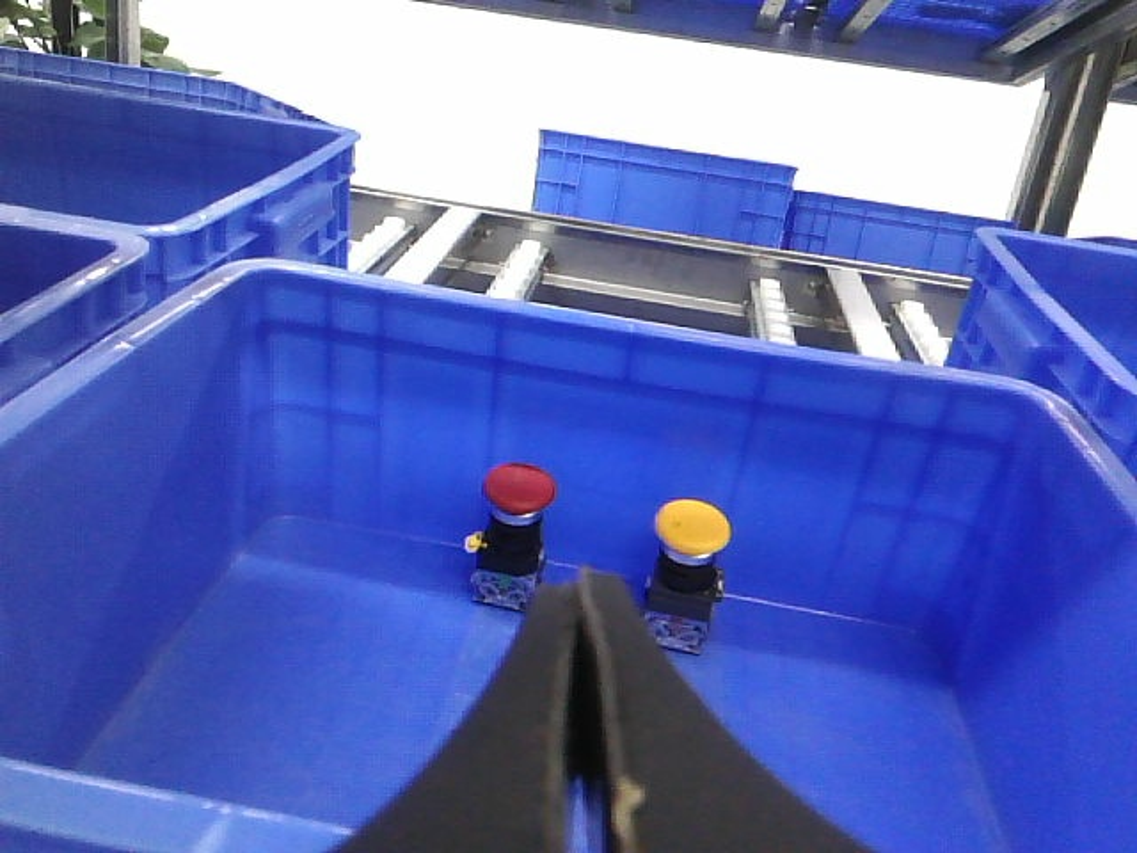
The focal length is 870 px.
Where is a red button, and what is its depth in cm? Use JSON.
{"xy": [519, 493], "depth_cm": 43.3}
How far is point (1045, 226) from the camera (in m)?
1.369
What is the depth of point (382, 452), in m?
0.476
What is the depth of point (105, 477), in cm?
34.2
